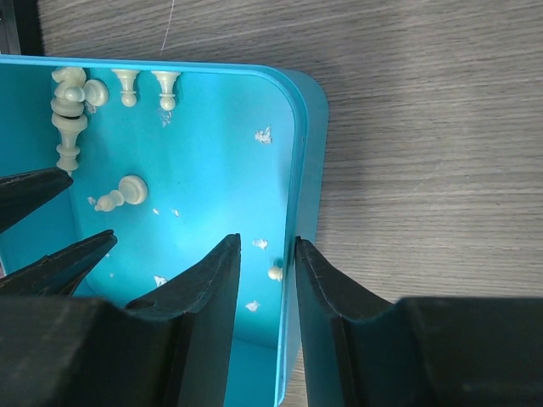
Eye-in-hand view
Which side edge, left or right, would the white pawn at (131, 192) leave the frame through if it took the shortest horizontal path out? Left
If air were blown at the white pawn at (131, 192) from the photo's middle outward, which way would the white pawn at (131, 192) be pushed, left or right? Left
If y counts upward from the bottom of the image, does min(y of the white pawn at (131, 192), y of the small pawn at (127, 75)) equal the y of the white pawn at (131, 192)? Yes
